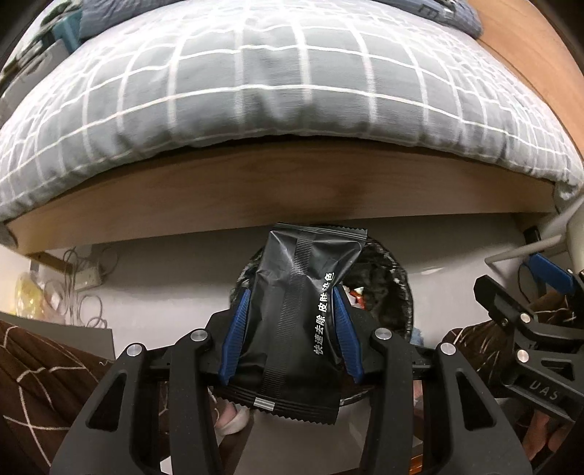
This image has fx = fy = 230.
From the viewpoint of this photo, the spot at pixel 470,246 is twenty-five inches away.
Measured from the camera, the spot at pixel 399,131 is six inches away.
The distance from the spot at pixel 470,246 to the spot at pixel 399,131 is thirty inches.
